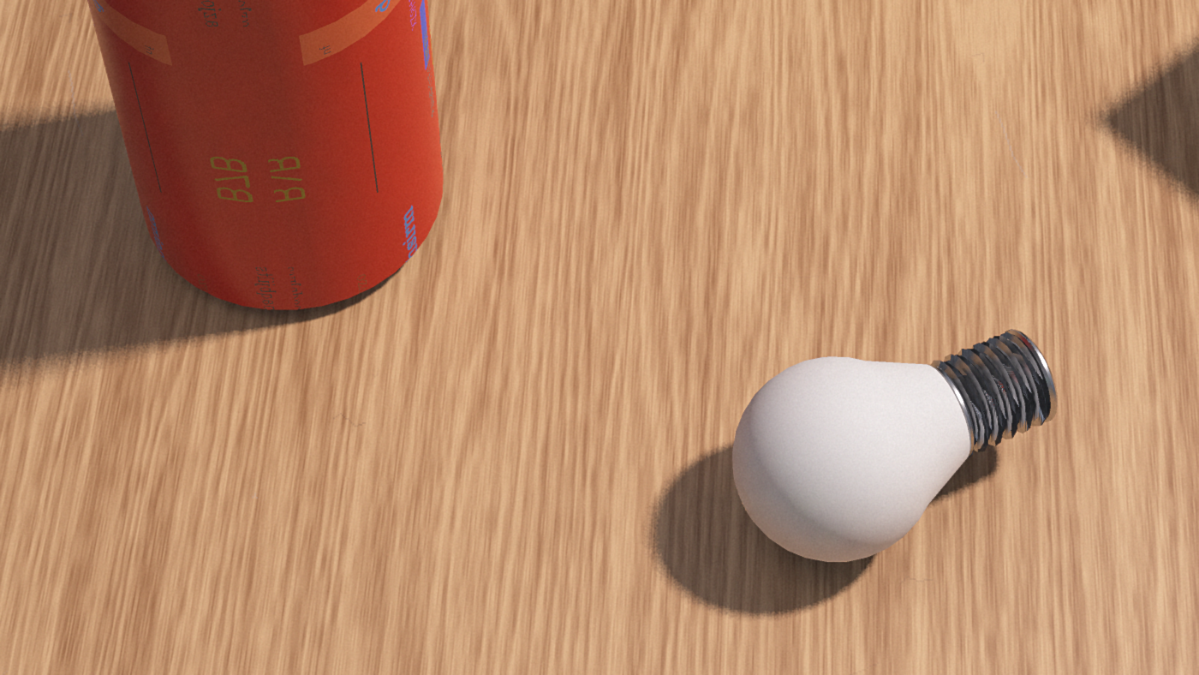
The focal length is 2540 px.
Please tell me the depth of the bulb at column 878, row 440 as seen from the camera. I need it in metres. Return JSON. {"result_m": 0.604}
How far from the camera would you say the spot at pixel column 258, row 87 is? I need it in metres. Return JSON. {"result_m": 0.597}
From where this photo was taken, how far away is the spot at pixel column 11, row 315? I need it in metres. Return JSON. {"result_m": 0.682}
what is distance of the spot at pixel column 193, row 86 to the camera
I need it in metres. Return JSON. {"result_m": 0.599}
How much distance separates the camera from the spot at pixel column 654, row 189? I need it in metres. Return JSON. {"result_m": 0.704}
